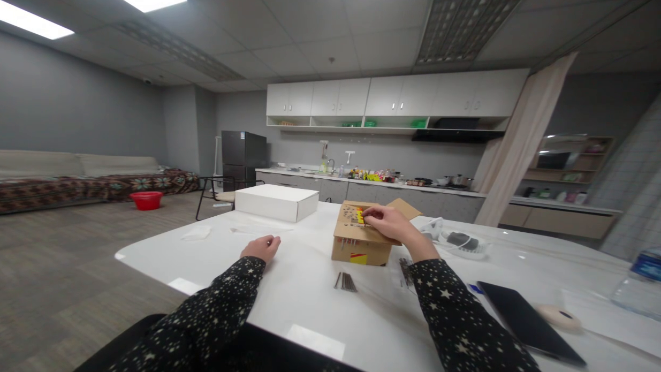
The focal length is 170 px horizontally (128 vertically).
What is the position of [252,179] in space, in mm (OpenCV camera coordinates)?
(-1507, -168, 3252)

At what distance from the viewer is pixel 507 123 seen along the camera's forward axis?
187.1 cm

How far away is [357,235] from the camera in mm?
378

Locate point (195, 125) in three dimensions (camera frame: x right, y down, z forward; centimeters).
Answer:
(-276.4, -164.3, 348.8)

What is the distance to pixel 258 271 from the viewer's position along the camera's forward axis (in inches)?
14.02

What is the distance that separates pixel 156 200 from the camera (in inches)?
98.15

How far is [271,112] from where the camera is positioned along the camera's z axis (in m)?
2.799

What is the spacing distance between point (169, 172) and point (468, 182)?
572.7cm

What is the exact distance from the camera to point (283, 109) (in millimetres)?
2643

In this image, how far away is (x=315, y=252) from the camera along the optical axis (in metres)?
0.492

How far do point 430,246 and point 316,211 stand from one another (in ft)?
2.382

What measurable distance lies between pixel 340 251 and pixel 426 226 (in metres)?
0.444

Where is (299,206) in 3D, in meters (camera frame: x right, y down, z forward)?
(-0.135, 0.115, 0.720)

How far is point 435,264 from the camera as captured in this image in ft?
0.858

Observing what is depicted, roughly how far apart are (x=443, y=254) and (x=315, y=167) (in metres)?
2.719

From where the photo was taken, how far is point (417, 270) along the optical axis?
272 millimetres
